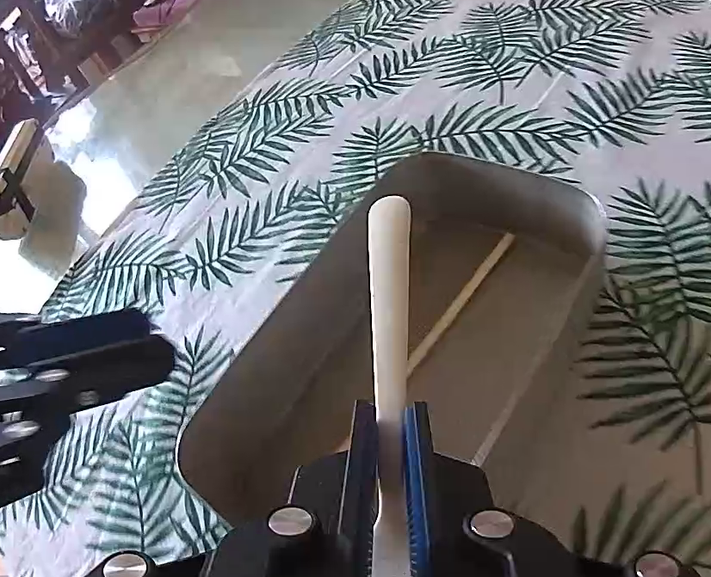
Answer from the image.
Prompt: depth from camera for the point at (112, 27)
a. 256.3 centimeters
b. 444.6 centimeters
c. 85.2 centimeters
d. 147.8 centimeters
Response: d

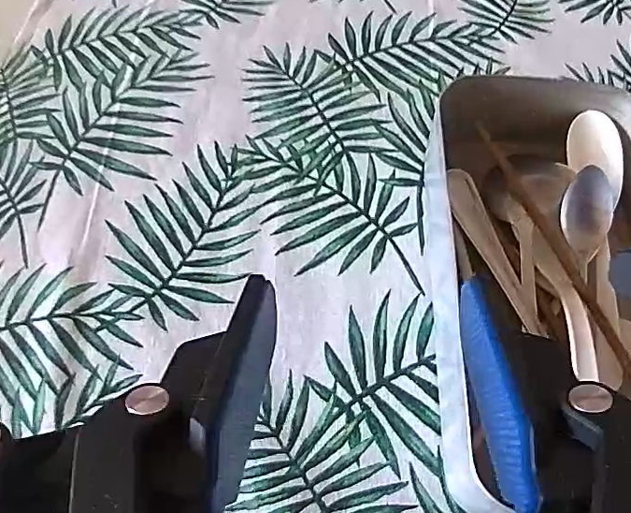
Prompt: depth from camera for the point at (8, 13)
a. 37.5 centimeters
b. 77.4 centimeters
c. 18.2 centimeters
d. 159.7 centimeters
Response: a

